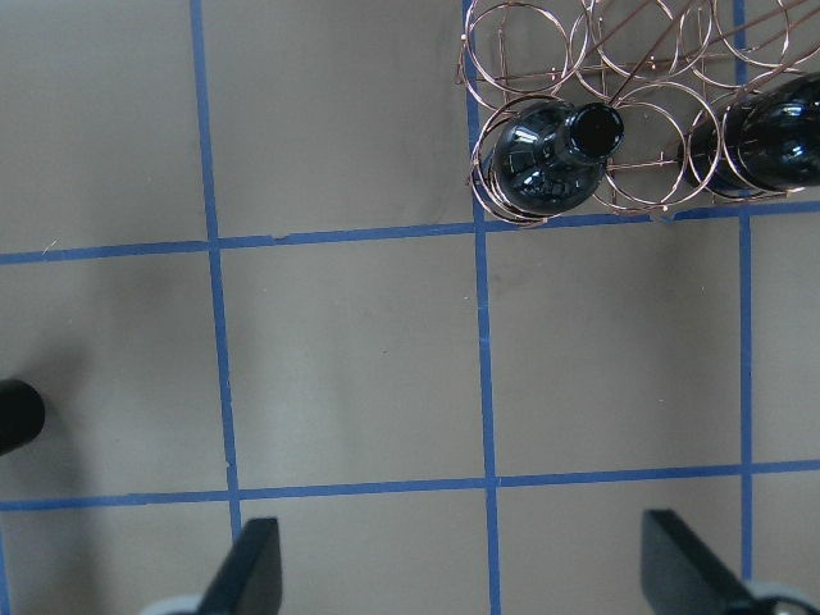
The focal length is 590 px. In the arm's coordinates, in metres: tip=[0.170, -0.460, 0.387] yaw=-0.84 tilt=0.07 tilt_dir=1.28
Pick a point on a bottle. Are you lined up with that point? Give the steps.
Bottle: at (547, 159)
Going straight down, the gripper lands at: (443, 356)
Offset right in the image ≈ 0.061 m
Offset up in the image ≈ 0.139 m
Image right, in the arm's axes = (cos(yaw), sin(yaw)) = (cos(-0.84), sin(-0.84)) = (0.667, -0.745)
Image up, in the arm's axes = (-sin(yaw), cos(yaw)) = (0.745, 0.667)
Move = offset right * image right + offset up * image up = 0.061 * (0.667, -0.745) + 0.139 * (0.745, 0.667) = (0.144, 0.047) m
Goal = tip + move = (0.170, -0.460) + (0.144, 0.047) = (0.314, -0.413) m
Distance to move = sqrt(0.144^2 + 0.047^2) = 0.151 m
Lined up (within 0.02 m)? 0.151 >= 0.02, so no
